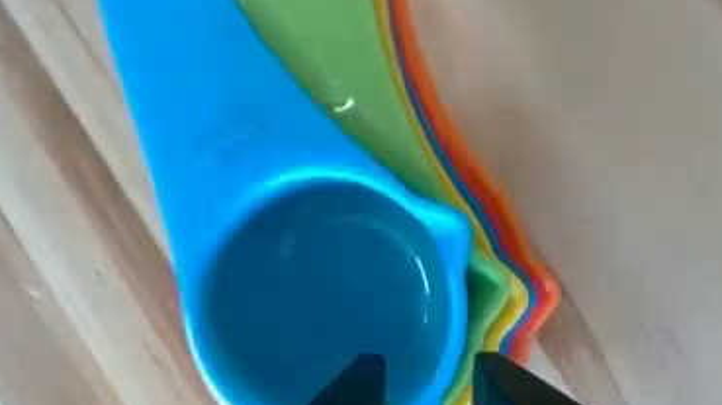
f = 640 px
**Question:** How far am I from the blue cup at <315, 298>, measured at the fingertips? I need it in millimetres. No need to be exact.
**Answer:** 45

